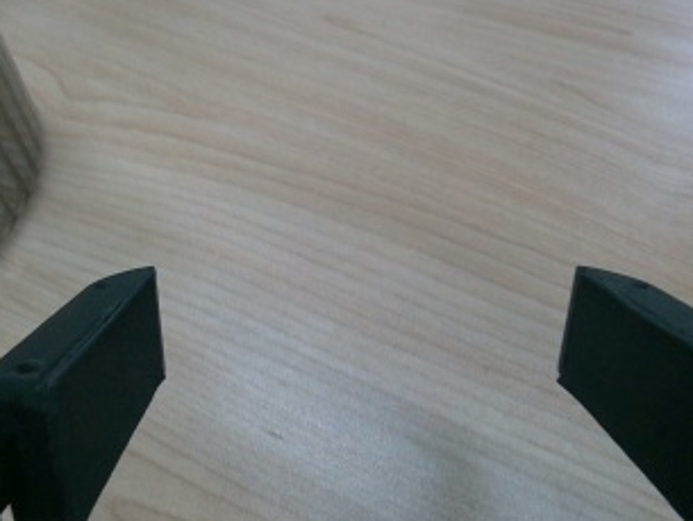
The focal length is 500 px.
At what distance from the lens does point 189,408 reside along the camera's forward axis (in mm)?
138

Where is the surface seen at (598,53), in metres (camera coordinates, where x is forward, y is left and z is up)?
(0.241, -0.120, 0.099)

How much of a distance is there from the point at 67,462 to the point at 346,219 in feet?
0.416

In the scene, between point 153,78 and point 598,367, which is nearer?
point 598,367

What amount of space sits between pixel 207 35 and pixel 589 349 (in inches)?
8.70

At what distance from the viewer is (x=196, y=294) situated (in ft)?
0.518

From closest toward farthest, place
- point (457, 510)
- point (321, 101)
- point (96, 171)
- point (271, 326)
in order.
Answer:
point (457, 510) < point (271, 326) < point (96, 171) < point (321, 101)

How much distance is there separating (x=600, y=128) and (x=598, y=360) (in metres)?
0.154

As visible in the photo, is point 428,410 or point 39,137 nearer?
point 428,410

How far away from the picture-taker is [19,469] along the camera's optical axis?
0.200 ft

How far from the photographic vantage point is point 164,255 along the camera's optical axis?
0.165m

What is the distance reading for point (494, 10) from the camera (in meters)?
0.258

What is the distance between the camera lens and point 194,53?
227 millimetres

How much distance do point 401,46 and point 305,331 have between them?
0.154 meters

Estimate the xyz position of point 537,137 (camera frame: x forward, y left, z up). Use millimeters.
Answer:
(205, -78, 50)

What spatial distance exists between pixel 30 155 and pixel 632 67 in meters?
0.262

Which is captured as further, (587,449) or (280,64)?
(280,64)

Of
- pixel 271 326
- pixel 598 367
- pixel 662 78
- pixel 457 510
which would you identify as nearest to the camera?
pixel 598 367

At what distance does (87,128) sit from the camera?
19.6 cm

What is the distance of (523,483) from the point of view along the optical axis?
0.133 m

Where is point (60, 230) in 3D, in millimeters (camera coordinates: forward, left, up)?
(168, 101, 10)

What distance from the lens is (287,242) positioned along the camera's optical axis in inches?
6.71

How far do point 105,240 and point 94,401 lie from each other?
112mm
